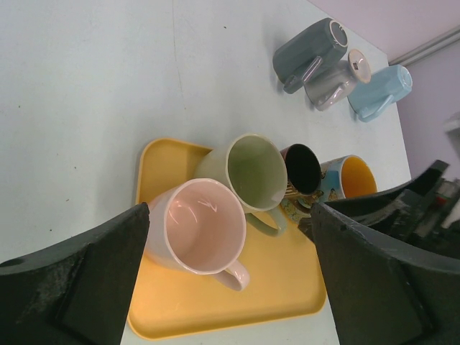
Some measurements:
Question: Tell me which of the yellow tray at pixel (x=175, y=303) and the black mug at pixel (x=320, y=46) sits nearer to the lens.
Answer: yellow tray

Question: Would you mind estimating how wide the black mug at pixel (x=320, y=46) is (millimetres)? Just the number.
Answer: 74

